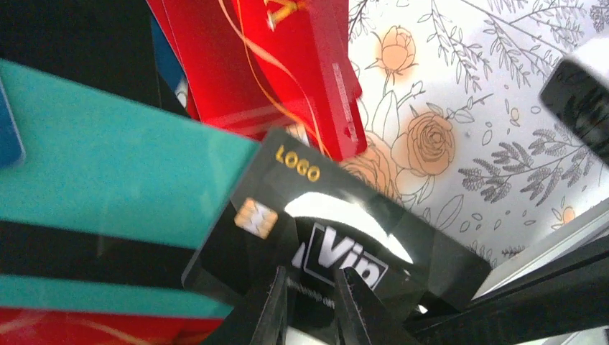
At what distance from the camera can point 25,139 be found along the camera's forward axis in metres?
0.07

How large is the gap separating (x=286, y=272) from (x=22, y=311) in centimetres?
6.6

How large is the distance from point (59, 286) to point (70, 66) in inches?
2.14

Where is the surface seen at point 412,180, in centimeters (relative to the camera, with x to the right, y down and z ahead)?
(4.3, 0.3, 12.4)

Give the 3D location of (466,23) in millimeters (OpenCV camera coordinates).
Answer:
(72, -66, 138)

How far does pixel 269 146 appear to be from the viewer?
94 mm

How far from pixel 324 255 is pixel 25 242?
0.254 ft

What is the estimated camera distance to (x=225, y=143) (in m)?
0.09

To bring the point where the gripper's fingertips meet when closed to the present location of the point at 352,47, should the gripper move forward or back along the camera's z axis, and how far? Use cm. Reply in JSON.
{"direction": "forward", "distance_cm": 1.9}

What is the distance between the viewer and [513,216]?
0.15m

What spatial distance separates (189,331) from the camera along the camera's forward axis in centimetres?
8.8

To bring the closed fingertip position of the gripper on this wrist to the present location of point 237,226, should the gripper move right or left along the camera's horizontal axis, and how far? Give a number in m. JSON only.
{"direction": "left", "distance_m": 0.022}

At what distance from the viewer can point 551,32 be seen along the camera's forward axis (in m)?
0.16

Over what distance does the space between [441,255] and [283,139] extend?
0.212ft

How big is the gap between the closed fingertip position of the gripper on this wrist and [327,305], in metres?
0.01

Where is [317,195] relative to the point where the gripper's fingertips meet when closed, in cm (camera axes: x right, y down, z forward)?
(0.2, -2.7, 0.2)

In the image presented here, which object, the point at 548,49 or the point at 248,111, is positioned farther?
the point at 548,49

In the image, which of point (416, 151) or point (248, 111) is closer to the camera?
point (248, 111)

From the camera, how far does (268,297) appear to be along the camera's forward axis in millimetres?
75

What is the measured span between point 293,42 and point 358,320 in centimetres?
8.4

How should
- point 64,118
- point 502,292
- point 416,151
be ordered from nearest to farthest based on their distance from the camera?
point 64,118, point 502,292, point 416,151

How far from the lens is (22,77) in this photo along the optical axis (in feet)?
0.24

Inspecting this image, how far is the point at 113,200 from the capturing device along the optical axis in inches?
3.15

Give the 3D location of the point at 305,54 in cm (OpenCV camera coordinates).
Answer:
(0.0, -3.9, 10.3)

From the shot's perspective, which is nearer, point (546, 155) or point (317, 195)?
point (317, 195)

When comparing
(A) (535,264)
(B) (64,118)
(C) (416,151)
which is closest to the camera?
(B) (64,118)

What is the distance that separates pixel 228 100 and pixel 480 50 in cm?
11.8
